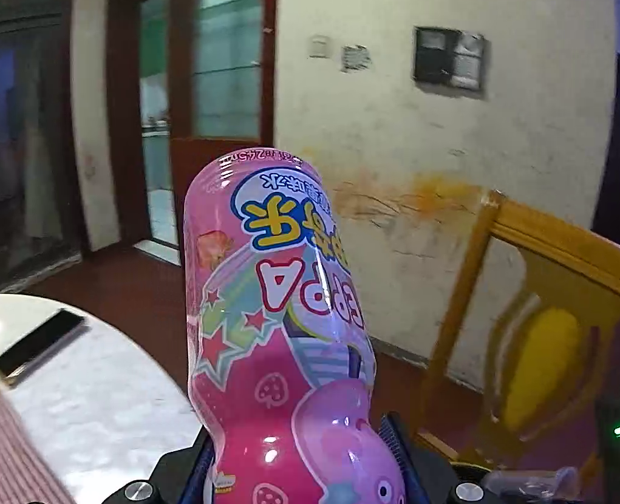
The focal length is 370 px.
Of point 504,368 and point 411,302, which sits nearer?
point 504,368

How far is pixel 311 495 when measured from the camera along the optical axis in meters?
0.060

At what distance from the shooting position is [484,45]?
1039mm

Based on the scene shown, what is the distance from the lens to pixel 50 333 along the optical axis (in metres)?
0.450

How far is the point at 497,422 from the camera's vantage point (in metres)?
0.555

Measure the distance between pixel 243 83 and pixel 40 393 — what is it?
6.163 feet

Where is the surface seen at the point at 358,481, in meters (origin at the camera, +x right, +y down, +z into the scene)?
(0.010, 0.045, 0.064)

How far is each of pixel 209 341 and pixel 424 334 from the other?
1.561 m

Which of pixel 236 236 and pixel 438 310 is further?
pixel 438 310

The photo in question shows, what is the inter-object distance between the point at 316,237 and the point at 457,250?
136.2 cm

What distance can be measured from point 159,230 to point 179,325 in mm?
1549

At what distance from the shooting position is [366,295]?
163.5cm

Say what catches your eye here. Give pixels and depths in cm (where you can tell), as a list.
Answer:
- cup [528, 481]
- phone [39, 339]: 43.3 cm
- pink cartoon bottle [291, 393]: 7.4 cm

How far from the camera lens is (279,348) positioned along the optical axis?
0.255ft

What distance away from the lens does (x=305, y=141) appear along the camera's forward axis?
1.561m

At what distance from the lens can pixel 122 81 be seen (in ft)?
7.727

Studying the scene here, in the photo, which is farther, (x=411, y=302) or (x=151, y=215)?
(x=151, y=215)

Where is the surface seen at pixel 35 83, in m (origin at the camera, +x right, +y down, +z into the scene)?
(-1.937, -1.356, 1.983)
